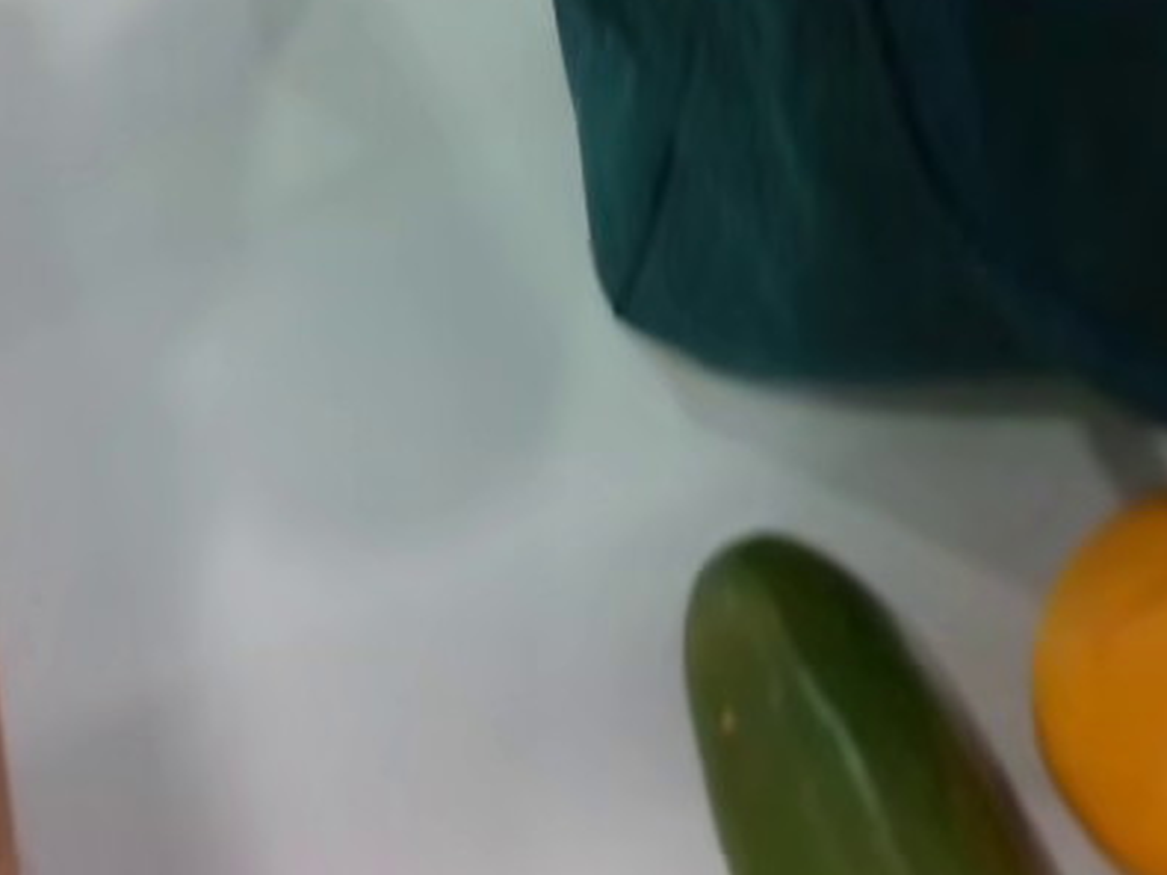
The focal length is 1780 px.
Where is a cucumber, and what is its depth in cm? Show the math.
Position in the image: (875, 832)
Opposite edges: (714, 802), (965, 724)
Size in pixels = √((965 - 714)² + (802 - 724)²) = 263 px
Real size ≈ 4.2 cm
Distance = focal length · real size / size in pixels = 1780 · 4.2 / 263 = 28.4 cm
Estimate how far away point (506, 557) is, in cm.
35.5
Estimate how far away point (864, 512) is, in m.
0.351
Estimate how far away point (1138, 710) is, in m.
0.256
